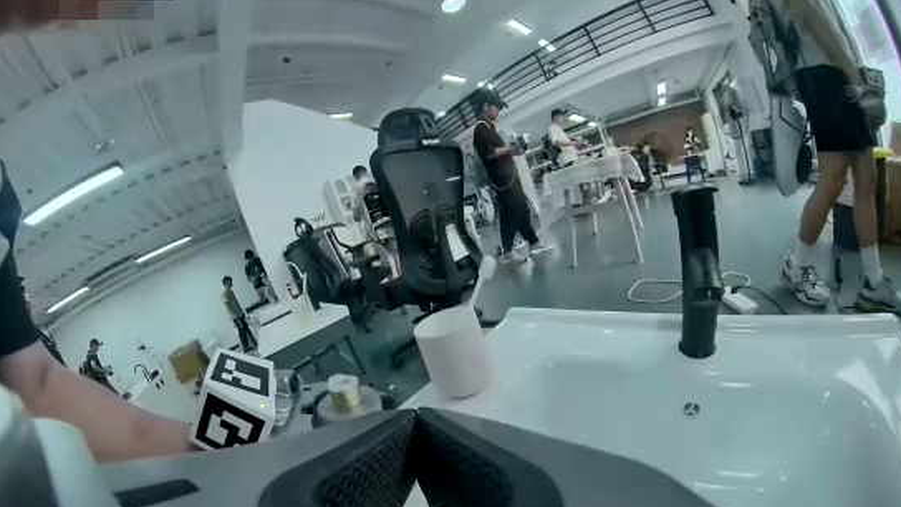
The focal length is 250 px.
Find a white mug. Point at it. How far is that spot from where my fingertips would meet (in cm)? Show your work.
Where the fingertips would meet: at (402, 401), depth ≈ 10.7 cm
White mug: at (449, 340), depth ≈ 28.0 cm
Ahead = object depth - fingertip depth = 28.0 - 10.7 = 17.3 cm
Right of the fingertips ≈ 4.4 cm
Down from the fingertips ≈ 1.1 cm
Total distance = √(ahead² + right² + down²) = √(17.3² + 4.4² + 1.1²) = 17.9 cm
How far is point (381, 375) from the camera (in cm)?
143.6
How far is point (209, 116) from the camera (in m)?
1.807
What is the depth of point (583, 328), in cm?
33.0
